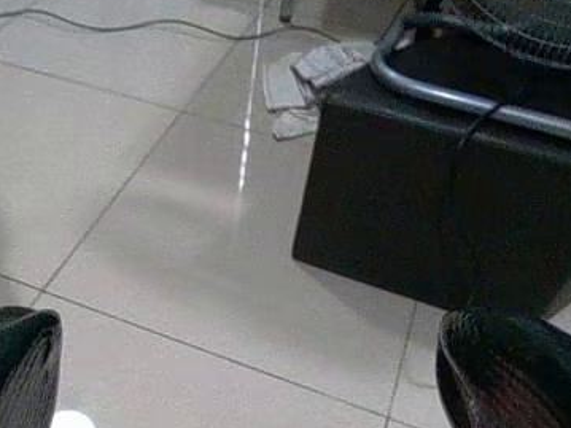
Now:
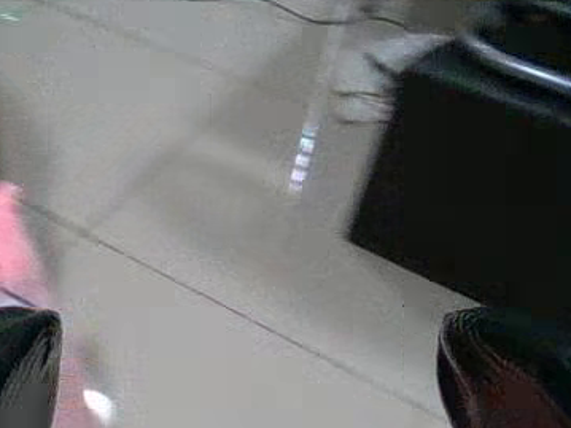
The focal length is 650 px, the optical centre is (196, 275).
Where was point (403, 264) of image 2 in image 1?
[349, 276]
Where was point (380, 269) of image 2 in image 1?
[329, 284]
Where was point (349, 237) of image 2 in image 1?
[294, 256]
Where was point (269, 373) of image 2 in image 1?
[238, 404]
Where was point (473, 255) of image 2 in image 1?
[411, 262]
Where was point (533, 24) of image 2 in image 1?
[435, 43]
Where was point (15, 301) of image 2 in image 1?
out of view
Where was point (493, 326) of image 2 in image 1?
on the gripper
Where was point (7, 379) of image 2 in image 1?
on the gripper
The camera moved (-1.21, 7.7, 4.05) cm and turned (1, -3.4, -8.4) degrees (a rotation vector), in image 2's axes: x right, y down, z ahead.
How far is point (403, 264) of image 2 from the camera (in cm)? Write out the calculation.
Match in image 1: (349, 276)
Lens distortion: small
Without the rotation = (349, 276) rotated by (-1, 3.4, 8.4) degrees = (388, 313)
Shift in y = 313 - 264 = 49 px
Pixels from centre = 313 - 275 = 38 px
Depth = (focal length * move down - pixels from centre * move ahead) / shift = (650 * 7.7 - 38 * 4.05) / 49 = (5005 - 153.9) / 49 = 4851.1 / 49 = 99.0 cm
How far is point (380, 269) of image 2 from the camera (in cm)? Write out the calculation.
Match in image 1: (329, 284)
Lens distortion: small
Without the rotation = (329, 284) rotated by (-1, 3.4, 8.4) degrees = (366, 318)
Shift in y = 318 - 269 = 49 px
Pixels from centre = 318 - 275 = 43 px
Depth = (focal length * move down - pixels from centre * move ahead) / shift = (650 * 7.7 - 43 * 4.05) / 49 = (5005 - 174.15) / 49 = 4830.85 / 49 = 98.6 cm
